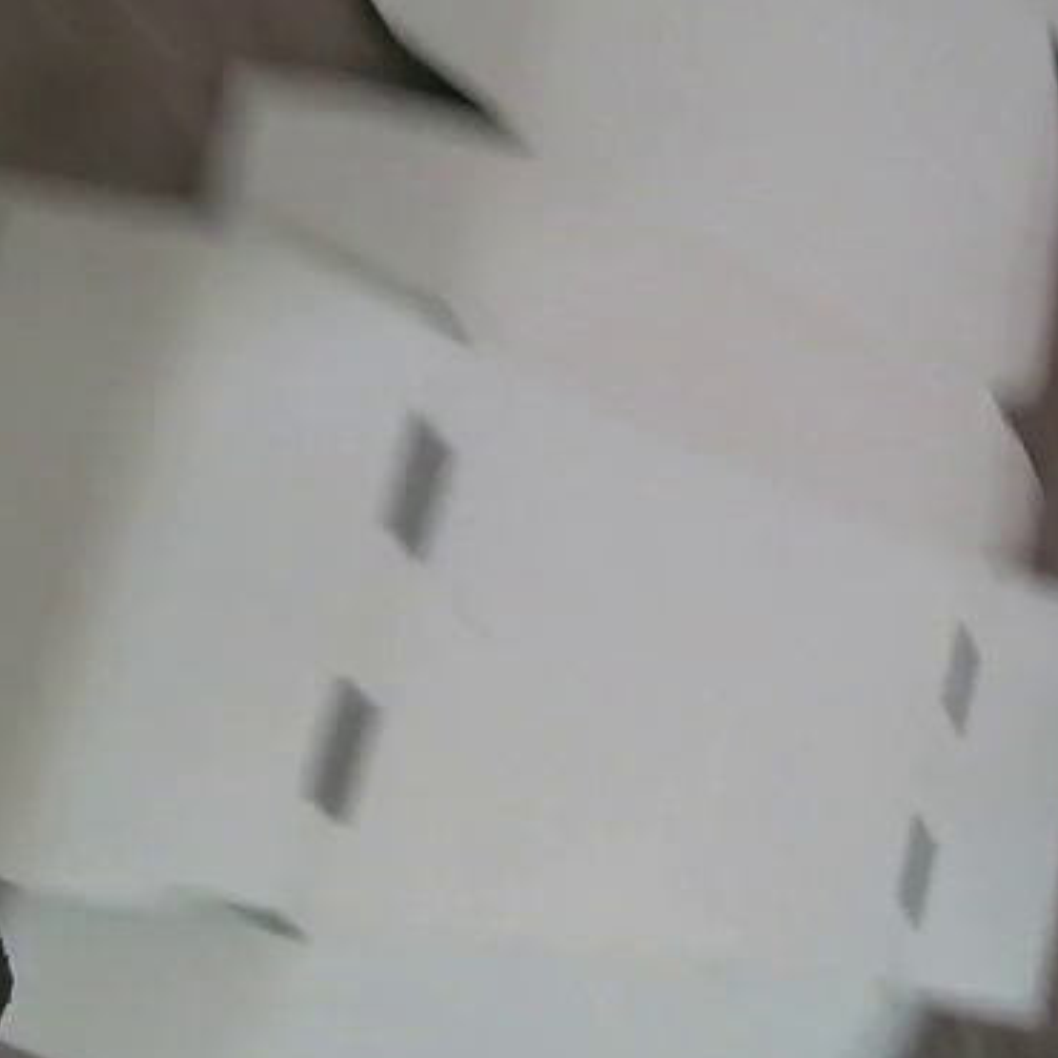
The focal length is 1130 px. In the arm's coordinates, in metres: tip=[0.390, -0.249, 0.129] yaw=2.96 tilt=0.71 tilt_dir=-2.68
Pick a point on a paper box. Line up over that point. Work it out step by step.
Paper box: pixel (793, 44)
Where the gripper would land: (206, 738)
Gap right in the picture ≈ 0.132 m
Gap up in the picture ≈ 0.130 m
Picture right, in the arm's axes = (cos(yaw), sin(yaw)) = (cos(2.96), sin(2.96)) = (-0.984, 0.181)
Picture up, in the arm's axes = (-sin(yaw), cos(yaw)) = (-0.181, -0.984)
Move = gap right × picture right + gap up × picture up = 0.132 × (-0.984, 0.181) + 0.130 × (-0.181, -0.984) = (-0.153, -0.104) m
Target = tip + move = (0.390, -0.249) + (-0.153, -0.104) = (0.237, -0.353) m
Distance to move = √((-0.153)² + (-0.104)²) = 0.185 m
Lined up before moving (within 0.02 m)? 0.185 ≥ 0.02, so no
